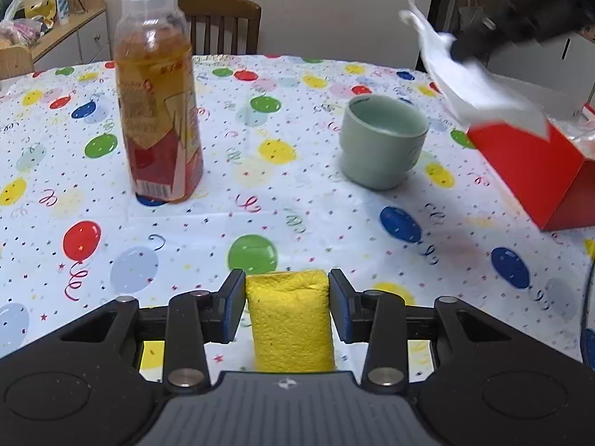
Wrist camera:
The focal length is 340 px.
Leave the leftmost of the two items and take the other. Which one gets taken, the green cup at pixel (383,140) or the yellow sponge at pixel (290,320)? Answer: the green cup
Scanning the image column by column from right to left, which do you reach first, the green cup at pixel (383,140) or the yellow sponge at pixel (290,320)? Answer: the green cup
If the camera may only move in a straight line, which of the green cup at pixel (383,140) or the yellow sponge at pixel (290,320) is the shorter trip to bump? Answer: the yellow sponge
